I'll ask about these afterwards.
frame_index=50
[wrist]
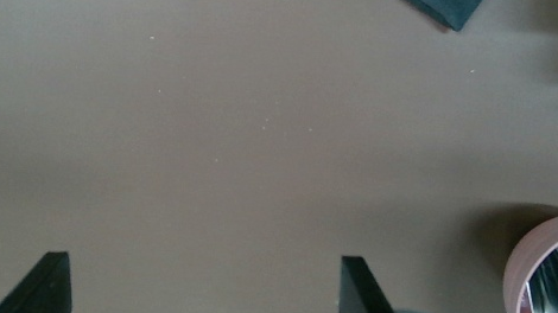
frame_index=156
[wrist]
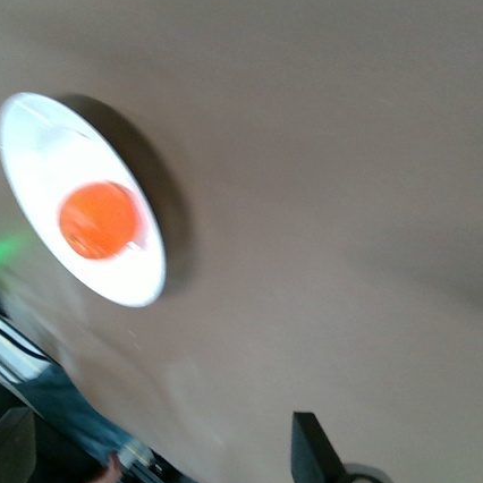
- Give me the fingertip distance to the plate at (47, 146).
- 339 mm
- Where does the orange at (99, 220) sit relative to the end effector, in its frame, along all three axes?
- 70 mm to the left, 69 mm up and 226 mm forward
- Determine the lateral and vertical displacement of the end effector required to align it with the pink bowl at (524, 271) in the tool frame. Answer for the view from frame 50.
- 304 mm to the right and 151 mm down
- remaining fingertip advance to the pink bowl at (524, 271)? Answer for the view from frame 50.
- 282 mm
